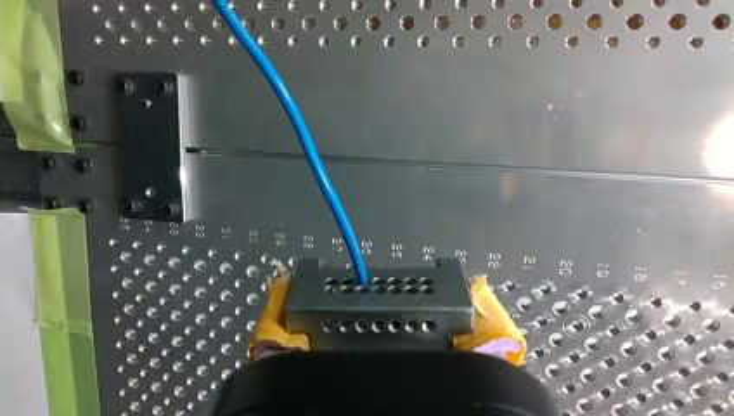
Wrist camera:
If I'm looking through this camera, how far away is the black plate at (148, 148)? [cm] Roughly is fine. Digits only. 35
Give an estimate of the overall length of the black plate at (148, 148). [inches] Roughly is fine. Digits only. 4
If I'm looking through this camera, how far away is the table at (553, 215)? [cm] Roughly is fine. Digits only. 30
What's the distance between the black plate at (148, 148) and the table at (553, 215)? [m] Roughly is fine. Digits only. 0.27
